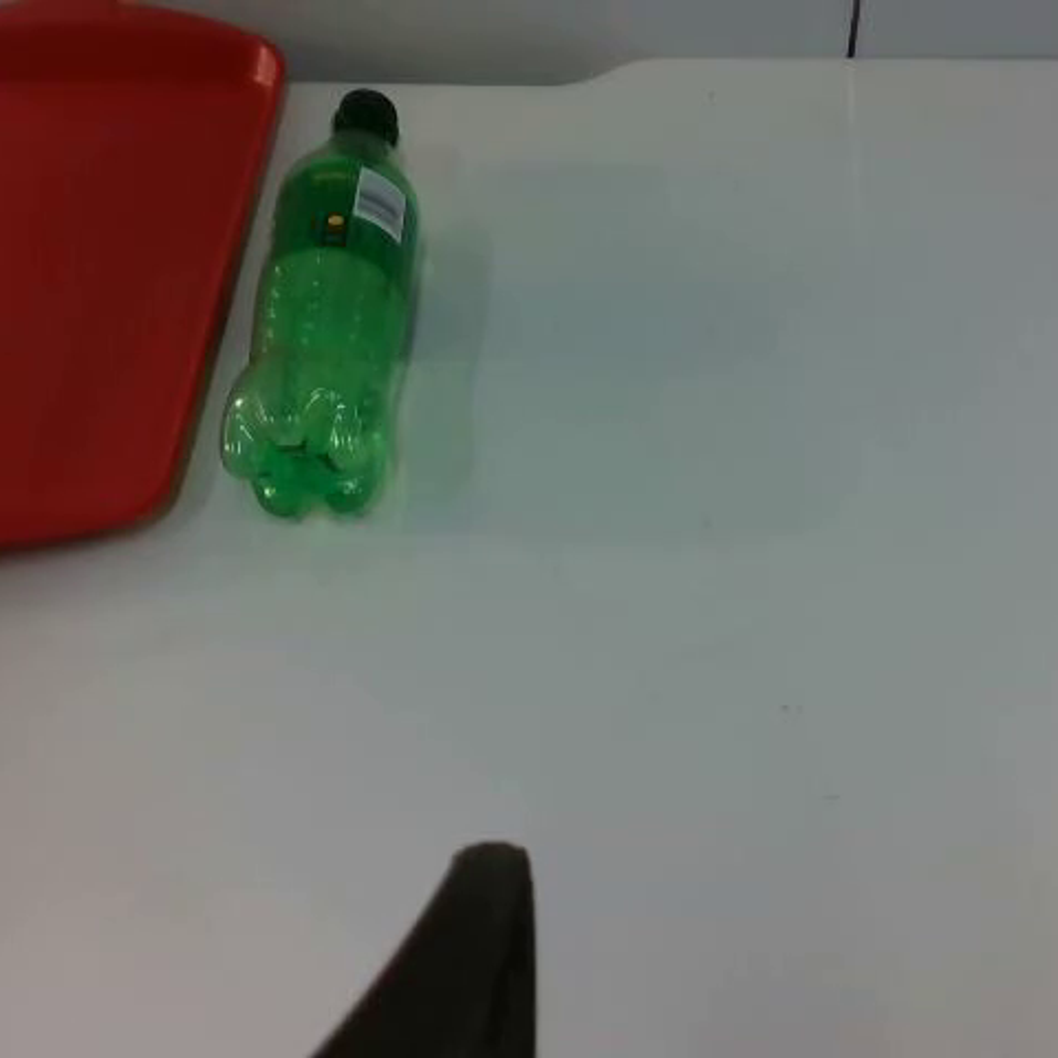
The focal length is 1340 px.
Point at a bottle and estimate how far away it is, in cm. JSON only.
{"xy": [307, 435], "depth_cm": 48.6}
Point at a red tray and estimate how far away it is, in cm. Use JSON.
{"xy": [80, 142], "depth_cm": 68.0}
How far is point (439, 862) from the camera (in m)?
0.42
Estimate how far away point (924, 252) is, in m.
0.60
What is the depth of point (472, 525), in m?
0.51
